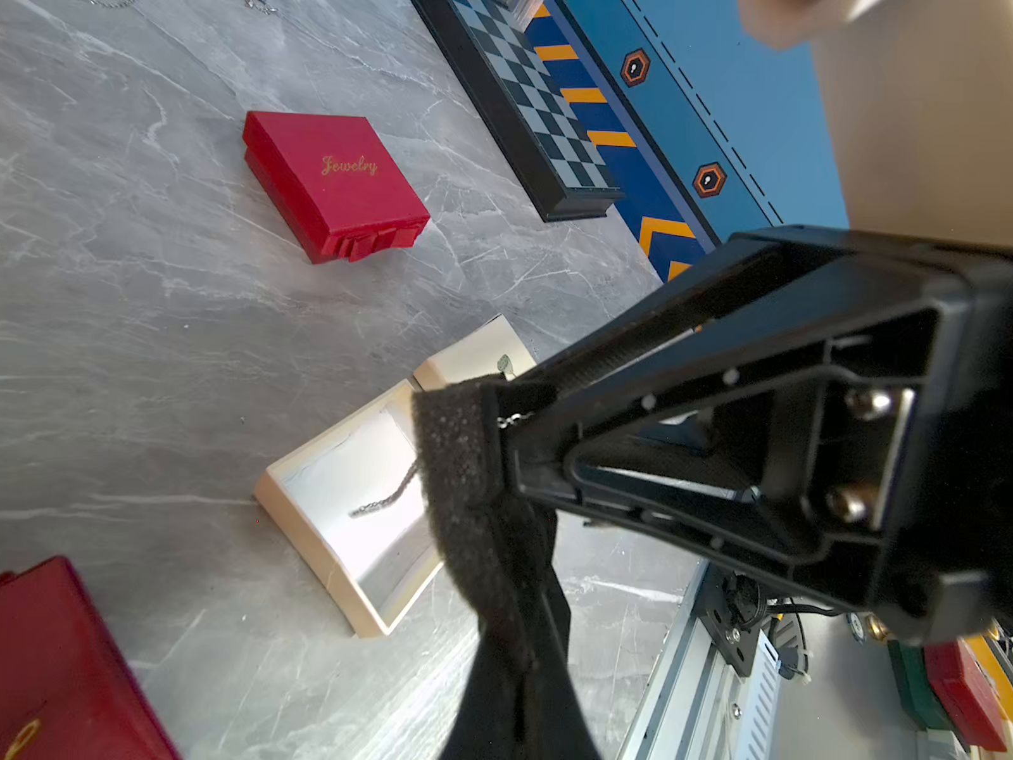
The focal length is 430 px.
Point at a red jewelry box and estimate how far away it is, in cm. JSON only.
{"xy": [333, 180], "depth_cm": 26.6}
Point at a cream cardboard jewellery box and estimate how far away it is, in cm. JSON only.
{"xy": [371, 555], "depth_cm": 22.4}
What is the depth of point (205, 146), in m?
0.26
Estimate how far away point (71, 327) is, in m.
0.19
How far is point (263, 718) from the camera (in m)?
0.17
